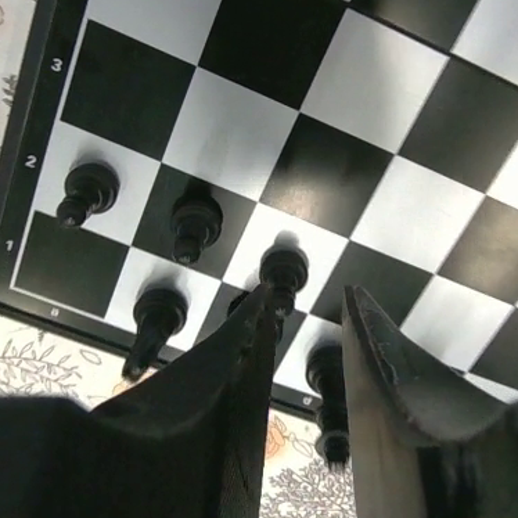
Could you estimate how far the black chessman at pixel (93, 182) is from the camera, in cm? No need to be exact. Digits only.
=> 18
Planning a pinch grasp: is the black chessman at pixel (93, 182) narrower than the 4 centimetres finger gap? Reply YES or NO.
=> YES
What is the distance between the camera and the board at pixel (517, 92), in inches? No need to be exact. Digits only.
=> 7
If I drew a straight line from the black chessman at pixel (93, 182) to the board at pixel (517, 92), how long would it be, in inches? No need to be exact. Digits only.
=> 5
